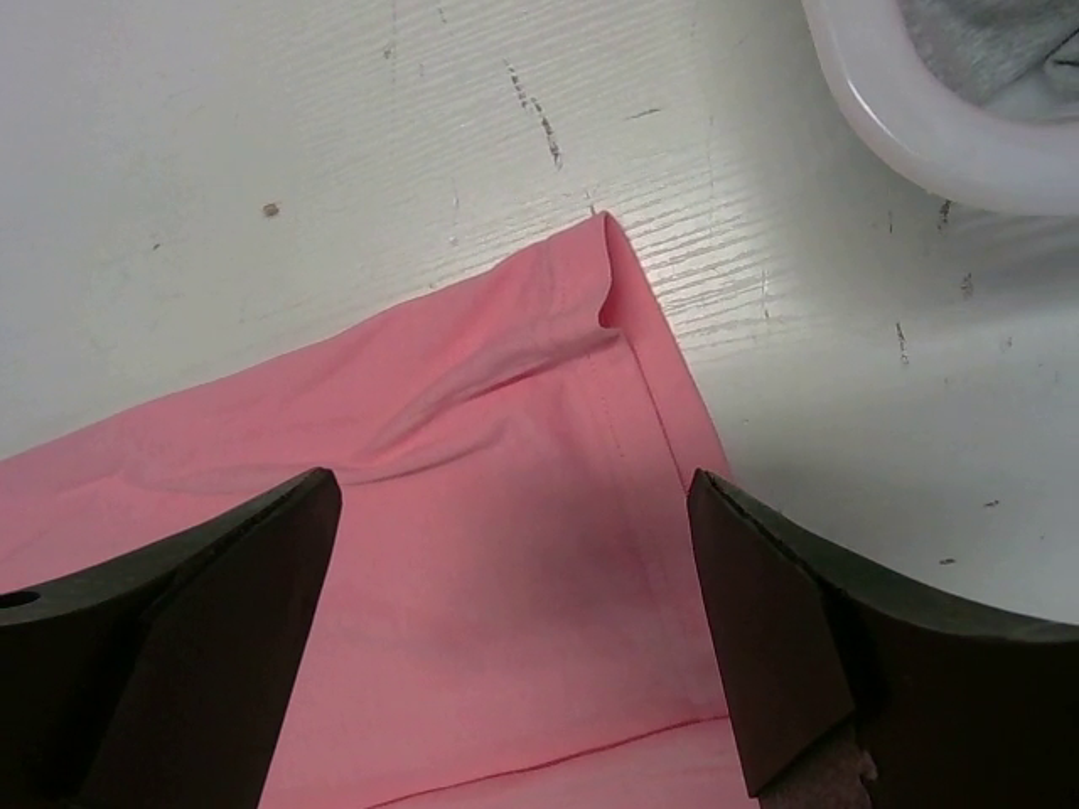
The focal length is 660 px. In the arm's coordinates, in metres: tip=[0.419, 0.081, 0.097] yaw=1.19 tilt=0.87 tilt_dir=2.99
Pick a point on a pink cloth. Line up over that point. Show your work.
Pink cloth: pixel (511, 428)
Going straight down, the gripper lands at: (585, 450)
Offset right in the picture ≈ -0.026 m
Offset up in the picture ≈ 0.007 m
Picture right, in the arm's axes = (cos(yaw), sin(yaw)) = (cos(1.19), sin(1.19)) = (0.372, 0.928)
Picture up, in the arm's axes = (-sin(yaw), cos(yaw)) = (-0.928, 0.372)
Move = offset right * picture right + offset up * picture up = -0.026 * (0.372, 0.928) + 0.007 * (-0.928, 0.372) = (-0.016, -0.022) m
Target = tip + move = (0.419, 0.081) + (-0.016, -0.022) = (0.403, 0.059) m
Length of the move = sqrt((-0.016)^2 + (-0.022)^2) = 0.027 m
Lined up already (within 0.02 m)? 0.027 >= 0.02, so no
